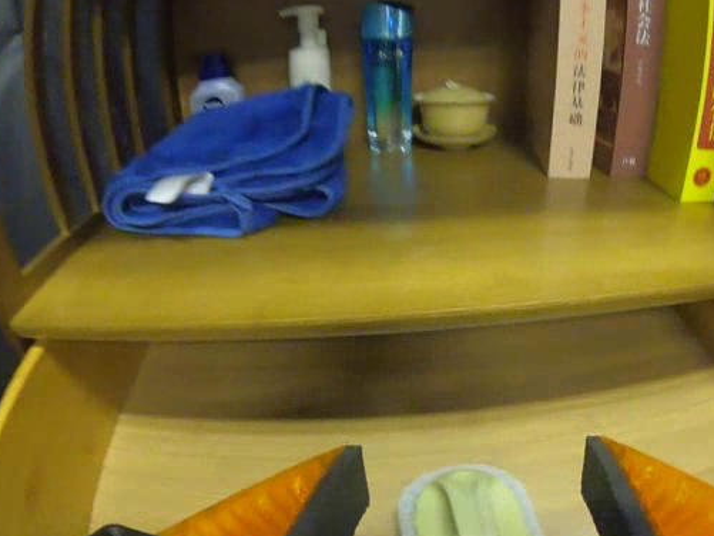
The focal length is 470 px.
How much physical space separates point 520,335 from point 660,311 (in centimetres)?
15.8

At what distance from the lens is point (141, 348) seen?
43.3 centimetres

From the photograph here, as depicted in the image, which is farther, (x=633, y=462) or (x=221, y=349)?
(x=221, y=349)

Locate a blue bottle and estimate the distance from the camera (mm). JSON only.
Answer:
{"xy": [386, 74], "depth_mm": 480}

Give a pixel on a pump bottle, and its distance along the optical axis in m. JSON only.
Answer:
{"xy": [308, 47], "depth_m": 0.482}

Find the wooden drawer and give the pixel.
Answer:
[57, 435]

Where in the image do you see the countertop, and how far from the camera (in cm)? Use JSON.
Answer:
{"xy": [458, 271], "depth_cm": 27.8}

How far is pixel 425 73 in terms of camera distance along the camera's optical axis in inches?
20.83

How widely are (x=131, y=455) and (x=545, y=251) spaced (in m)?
0.373

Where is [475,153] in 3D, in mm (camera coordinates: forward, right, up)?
(503, 130, 151)

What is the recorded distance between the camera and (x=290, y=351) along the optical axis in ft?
1.398

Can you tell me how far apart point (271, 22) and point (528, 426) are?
1.867 feet

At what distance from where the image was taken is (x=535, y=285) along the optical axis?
253 millimetres

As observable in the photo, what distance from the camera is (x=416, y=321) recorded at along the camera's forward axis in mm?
248

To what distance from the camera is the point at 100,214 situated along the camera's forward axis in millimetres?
408

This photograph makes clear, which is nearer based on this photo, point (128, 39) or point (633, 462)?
point (633, 462)

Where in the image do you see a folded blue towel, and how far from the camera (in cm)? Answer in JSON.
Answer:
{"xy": [237, 163], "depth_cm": 35.2}

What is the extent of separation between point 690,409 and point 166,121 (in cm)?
67.0

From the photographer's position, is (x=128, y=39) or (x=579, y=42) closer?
(x=579, y=42)

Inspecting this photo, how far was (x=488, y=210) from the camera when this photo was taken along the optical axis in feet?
1.164

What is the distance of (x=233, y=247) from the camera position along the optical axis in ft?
1.112

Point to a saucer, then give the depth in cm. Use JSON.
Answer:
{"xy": [459, 141], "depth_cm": 49.0}

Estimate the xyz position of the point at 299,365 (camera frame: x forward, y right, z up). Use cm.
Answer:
(40.8, -5.4, -9.8)
